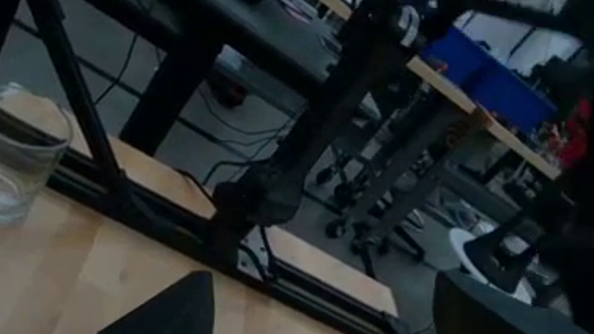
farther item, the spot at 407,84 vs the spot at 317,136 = the spot at 407,84
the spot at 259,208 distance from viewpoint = 657 millimetres
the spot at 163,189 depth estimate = 761 millimetres
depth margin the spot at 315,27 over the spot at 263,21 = 266 millimetres
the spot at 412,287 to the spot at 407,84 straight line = 1160 millimetres
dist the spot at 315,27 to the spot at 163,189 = 726 millimetres
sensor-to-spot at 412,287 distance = 2935 millimetres
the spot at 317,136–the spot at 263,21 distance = 512 millimetres
